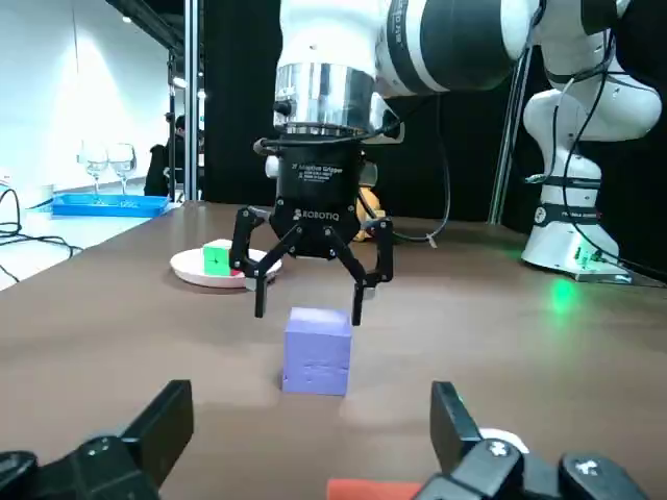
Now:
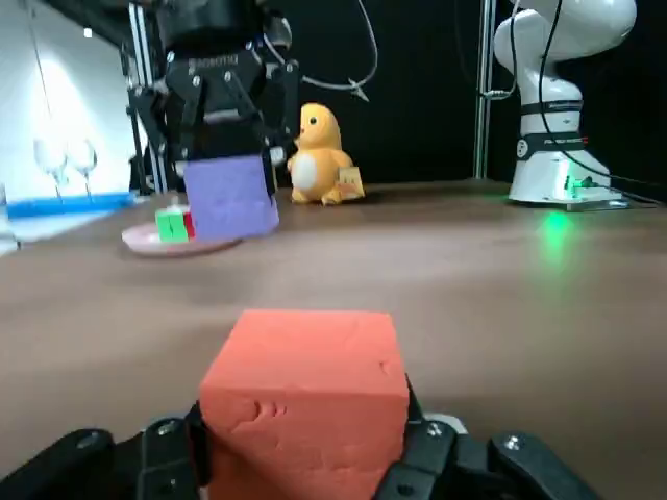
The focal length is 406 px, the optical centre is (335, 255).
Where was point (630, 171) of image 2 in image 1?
[638, 249]
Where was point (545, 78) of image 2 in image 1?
[572, 156]
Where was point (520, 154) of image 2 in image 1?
[538, 220]
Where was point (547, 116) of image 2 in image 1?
[568, 190]
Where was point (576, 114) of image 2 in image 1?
[595, 191]
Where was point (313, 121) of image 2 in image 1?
hidden
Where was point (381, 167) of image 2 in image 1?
[402, 201]
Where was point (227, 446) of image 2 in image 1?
moved
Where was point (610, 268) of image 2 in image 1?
[611, 359]
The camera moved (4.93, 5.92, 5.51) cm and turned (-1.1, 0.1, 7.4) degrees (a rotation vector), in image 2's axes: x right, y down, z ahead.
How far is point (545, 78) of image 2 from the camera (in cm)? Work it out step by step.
In image 1: (572, 156)
Lens distortion: small
With the camera's turn undone = (572, 156) rotated by (1.1, -0.1, -7.4) degrees = (557, 118)
Shift in y = 118 - 78 = 40 px
Pixels from centre = 118 - 255 = -137 px
Depth = (focal length * move down - pixels from centre * move ahead) / shift = (406 * 5.92 - (-137) * 5.51) / 40 = (2403.52 - (-754.87)) / 40 = 3158.39 / 40 = 79.0 cm
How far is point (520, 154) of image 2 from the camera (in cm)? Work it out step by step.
In image 1: (538, 220)
Lens distortion: small
With the camera's turn undone = (538, 220) rotated by (1.1, -0.1, -7.4) degrees = (531, 186)
Shift in y = 186 - 154 = 32 px
Pixels from centre = 186 - 255 = -69 px
Depth = (focal length * move down - pixels from centre * move ahead) / shift = (406 * 5.92 - (-69) * 5.51) / 32 = (2403.52 - (-380.19)) / 32 = 2783.71 / 32 = 87.0 cm
